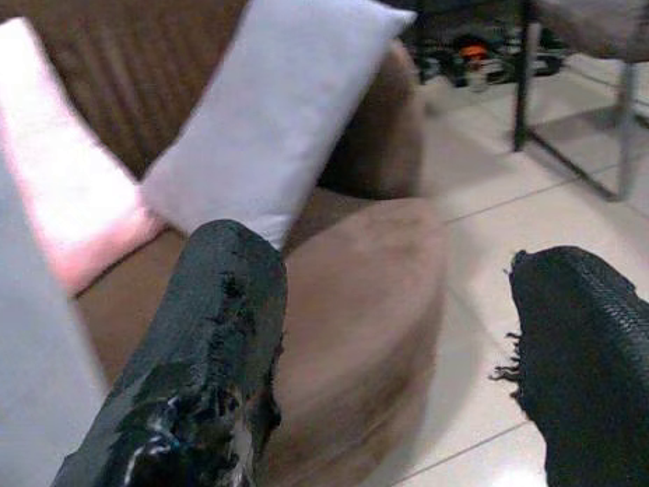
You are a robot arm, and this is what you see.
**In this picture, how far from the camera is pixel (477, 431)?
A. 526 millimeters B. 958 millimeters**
B. 958 millimeters

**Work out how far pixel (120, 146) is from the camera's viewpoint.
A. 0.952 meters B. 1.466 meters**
A. 0.952 meters

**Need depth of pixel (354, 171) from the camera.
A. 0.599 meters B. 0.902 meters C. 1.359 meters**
B. 0.902 meters

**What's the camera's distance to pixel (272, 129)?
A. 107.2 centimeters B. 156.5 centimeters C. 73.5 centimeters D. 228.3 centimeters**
C. 73.5 centimeters

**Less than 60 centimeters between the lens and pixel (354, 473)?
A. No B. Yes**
A. No

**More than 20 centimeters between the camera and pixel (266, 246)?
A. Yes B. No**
B. No

